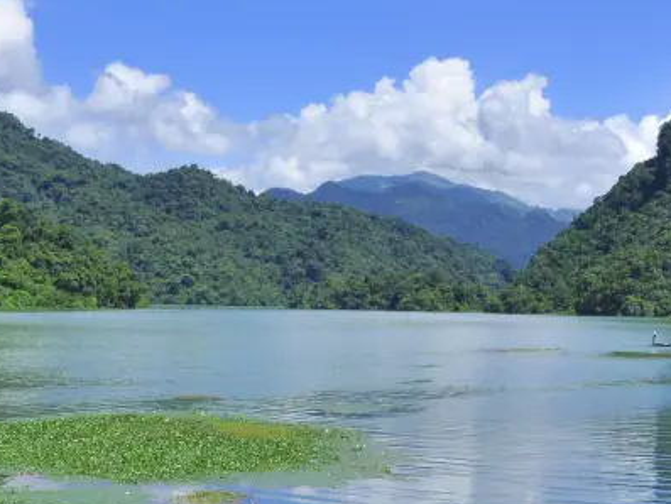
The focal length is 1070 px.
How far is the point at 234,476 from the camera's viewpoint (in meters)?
21.7

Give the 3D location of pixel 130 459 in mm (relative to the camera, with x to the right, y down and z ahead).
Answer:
(-4309, 4358, 22893)

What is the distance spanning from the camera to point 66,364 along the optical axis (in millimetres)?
51491

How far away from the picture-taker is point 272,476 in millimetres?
21832

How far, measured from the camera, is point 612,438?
2947 centimetres

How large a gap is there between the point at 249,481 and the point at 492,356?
152 ft

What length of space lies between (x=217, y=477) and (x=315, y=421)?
10.6m

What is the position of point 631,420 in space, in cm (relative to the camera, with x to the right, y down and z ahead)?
(932, 528, 3371)

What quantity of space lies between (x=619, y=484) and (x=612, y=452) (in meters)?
4.72

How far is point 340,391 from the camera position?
4202 centimetres

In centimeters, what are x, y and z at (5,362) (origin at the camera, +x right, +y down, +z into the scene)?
(-1533, 512, 5041)

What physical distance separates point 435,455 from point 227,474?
19.8 ft

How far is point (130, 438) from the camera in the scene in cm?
2583

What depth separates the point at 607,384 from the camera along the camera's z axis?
46158mm

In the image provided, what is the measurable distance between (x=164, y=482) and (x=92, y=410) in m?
13.6

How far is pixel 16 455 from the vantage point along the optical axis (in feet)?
76.7

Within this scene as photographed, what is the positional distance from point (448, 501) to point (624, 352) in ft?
172

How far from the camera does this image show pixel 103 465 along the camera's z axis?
873 inches
